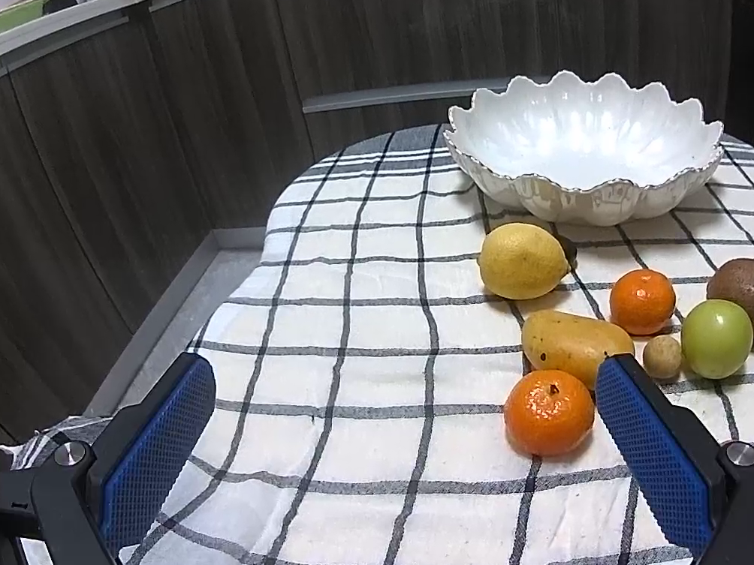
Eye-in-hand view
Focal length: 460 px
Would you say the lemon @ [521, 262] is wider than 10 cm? no
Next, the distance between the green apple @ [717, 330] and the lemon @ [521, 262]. My estimate is 13.8 cm.
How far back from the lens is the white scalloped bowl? It's 50.7 cm away.
